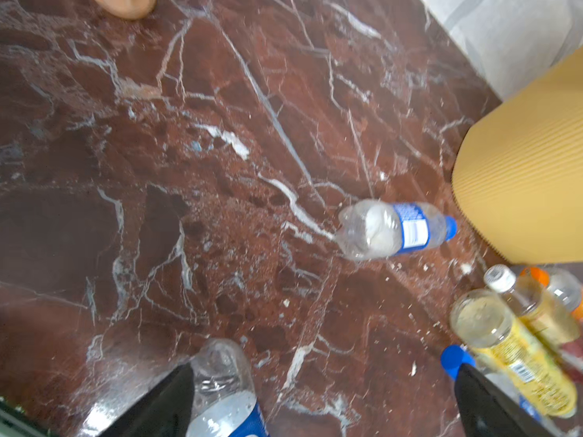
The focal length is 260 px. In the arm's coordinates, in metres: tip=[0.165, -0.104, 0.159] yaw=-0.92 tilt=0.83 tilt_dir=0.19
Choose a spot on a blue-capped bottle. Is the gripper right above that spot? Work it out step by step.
Blue-capped bottle: pixel (385, 229)
Spot straight below the gripper: (239, 335)
Gap right in the image ≈ 0.121 m
Gap up in the image ≈ 0.089 m
Image right, in the arm's axes = (cos(yaw), sin(yaw)) = (cos(-0.92), sin(-0.92)) = (0.606, -0.796)
Image up, in the arm's axes = (-sin(yaw), cos(yaw)) = (0.796, 0.606)
Move = gap right · image right + gap up · image up = 0.121 · (0.606, -0.796) + 0.089 · (0.796, 0.606) = (0.144, -0.042) m
New position = tip + move = (0.165, -0.104) + (0.144, -0.042) = (0.309, -0.146) m
Distance to move = √(0.144² + (-0.042)²) = 0.150 m
Lined up (within 0.02 m)? 0.150 ≥ 0.02, so no
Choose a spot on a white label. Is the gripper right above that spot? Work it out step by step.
White label: pixel (518, 367)
Spot straight below the gripper: (239, 335)
Gap right in the image ≈ 0.295 m
Gap up in the image ≈ -0.040 m
Image right, in the arm's axes = (cos(yaw), sin(yaw)) = (cos(-0.92), sin(-0.92)) = (0.606, -0.796)
Image up, in the arm's axes = (-sin(yaw), cos(yaw)) = (0.796, 0.606)
Move = gap right · image right + gap up · image up = 0.295 · (0.606, -0.796) + (-0.040) · (0.796, 0.606) = (0.147, -0.259) m
New position = tip + move = (0.165, -0.104) + (0.147, -0.259) = (0.312, -0.363) m
Distance to move = √(0.147² + (-0.259)²) = 0.298 m
Lined up (within 0.02 m)? 0.298 ≥ 0.02, so no
